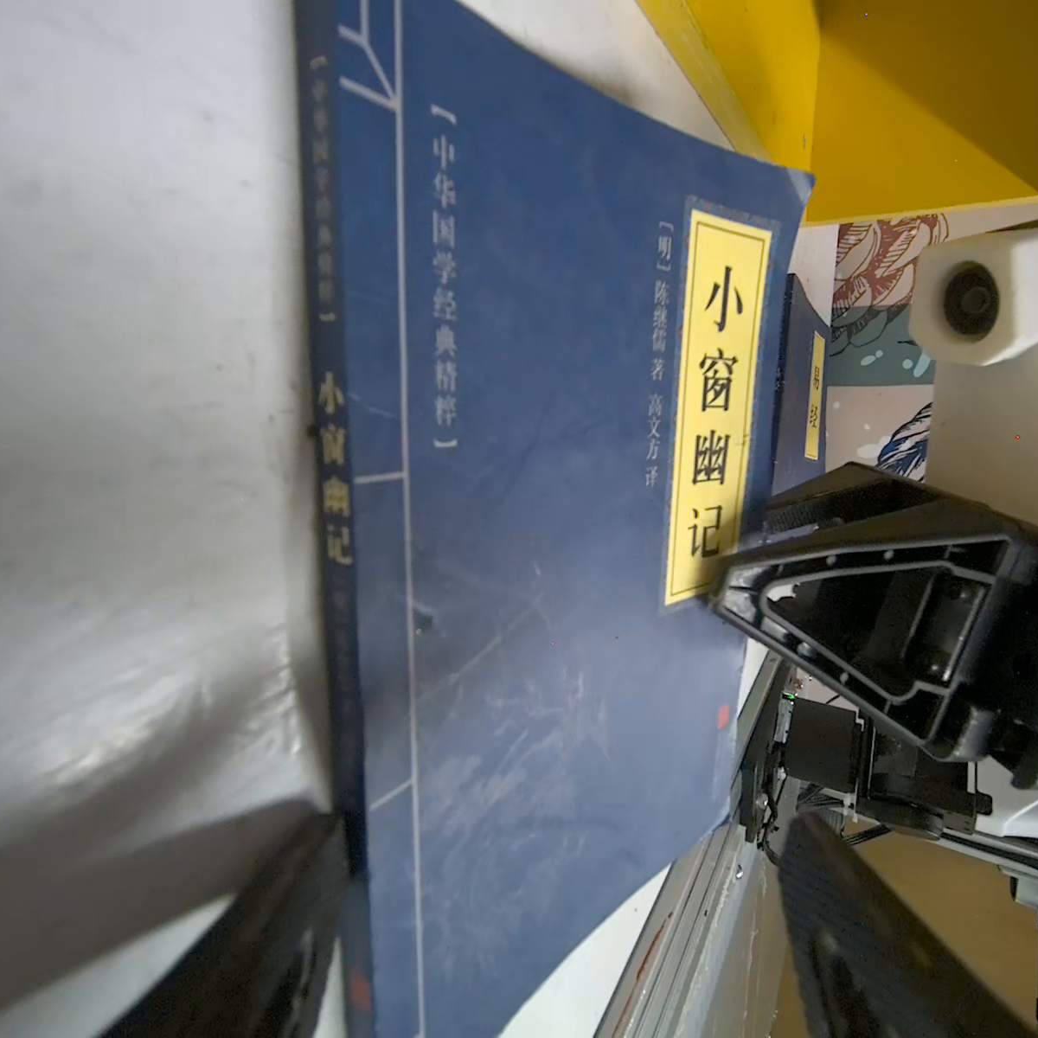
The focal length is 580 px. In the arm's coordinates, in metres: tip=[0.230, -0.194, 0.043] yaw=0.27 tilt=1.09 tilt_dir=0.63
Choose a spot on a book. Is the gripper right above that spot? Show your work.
Book: pixel (543, 538)
Where the gripper would land: (442, 799)
Offset right in the picture ≈ 0.025 m
Offset up in the picture ≈ 0.041 m
Picture right, in the arm's axes = (cos(yaw), sin(yaw)) = (cos(0.27), sin(0.27)) = (0.964, 0.267)
Picture up, in the arm's axes = (-sin(yaw), cos(yaw)) = (-0.267, 0.964)
Move = offset right * picture right + offset up * picture up = 0.025 * (0.964, 0.267) + 0.041 * (-0.267, 0.964) = (0.013, 0.046) m
Goal = tip + move = (0.230, -0.194) + (0.013, 0.046) = (0.243, -0.148) m
Distance to move = sqrt(0.013^2 + 0.046^2) = 0.048 m
Lined up (within 0.02 m)? 0.048 >= 0.02, so no
